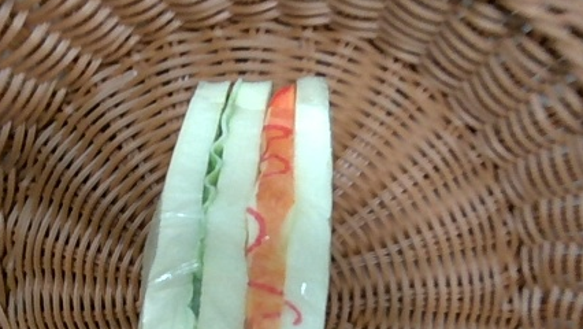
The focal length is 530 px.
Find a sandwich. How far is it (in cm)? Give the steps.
Location: (234, 318)
Edge pixels: (141, 314), (323, 327)
Span in the image = √((323 - 141)² + (327 - 314)²) = 182 px
True span ≈ 4.7 cm
Depth = focal length · true span / span in the image = 530 · 4.7 / 182 = 13.7 cm
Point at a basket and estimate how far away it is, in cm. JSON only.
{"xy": [479, 250], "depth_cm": 21.6}
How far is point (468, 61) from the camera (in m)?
0.184
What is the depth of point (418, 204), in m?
0.213
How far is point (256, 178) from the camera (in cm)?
15.0
